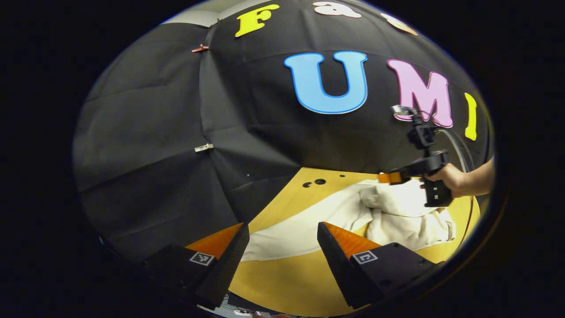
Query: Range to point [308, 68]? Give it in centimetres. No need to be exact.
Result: I'd say 43 centimetres.
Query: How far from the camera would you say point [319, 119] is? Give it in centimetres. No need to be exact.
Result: Roughly 55 centimetres from the viewpoint.
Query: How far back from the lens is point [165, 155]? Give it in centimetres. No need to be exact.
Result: About 44 centimetres.
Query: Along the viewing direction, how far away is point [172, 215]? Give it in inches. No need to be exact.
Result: Roughly 19 inches.
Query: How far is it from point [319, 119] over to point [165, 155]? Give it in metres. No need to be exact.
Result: Estimated: 0.67 metres.
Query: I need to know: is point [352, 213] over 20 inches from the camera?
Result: No.
